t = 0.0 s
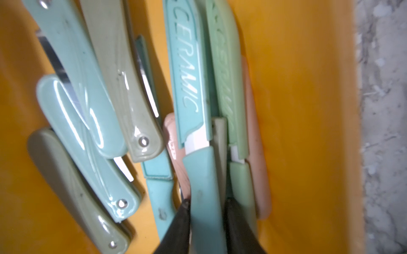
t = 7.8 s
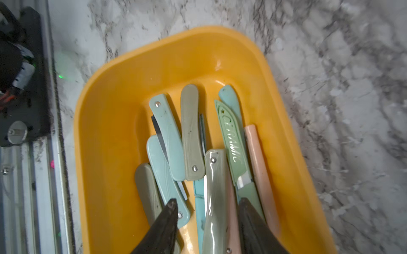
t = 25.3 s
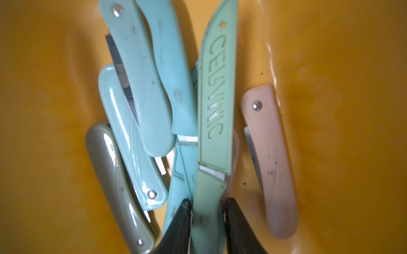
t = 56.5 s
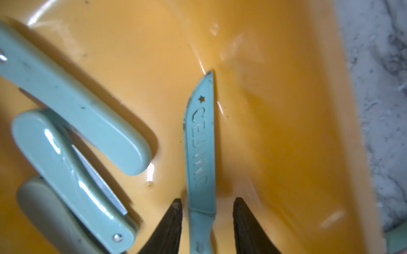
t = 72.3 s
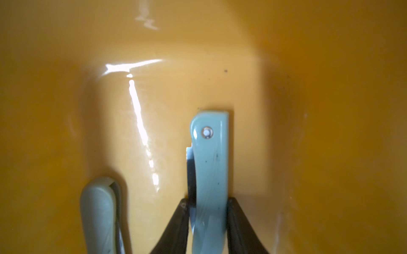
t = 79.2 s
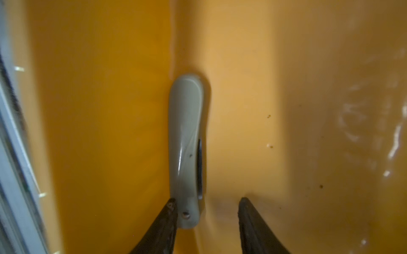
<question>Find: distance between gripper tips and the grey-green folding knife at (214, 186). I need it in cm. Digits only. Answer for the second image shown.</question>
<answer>4.3</answer>
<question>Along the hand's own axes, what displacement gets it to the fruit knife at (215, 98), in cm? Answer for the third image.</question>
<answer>0.5 right / 6.8 up / 0.4 forward</answer>
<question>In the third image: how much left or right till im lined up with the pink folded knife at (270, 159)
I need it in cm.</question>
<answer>4.2 right</answer>
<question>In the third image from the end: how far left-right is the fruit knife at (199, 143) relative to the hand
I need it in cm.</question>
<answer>0.4 left</answer>
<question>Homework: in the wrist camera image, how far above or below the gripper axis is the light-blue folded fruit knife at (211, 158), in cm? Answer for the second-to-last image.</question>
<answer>3.7 up</answer>
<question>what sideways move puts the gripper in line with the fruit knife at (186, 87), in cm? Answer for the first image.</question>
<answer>0.9 left</answer>
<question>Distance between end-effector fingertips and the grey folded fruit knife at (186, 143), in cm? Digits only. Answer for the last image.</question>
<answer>4.3</answer>
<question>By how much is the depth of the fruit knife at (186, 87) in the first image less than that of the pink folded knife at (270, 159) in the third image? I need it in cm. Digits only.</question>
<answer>2.0</answer>
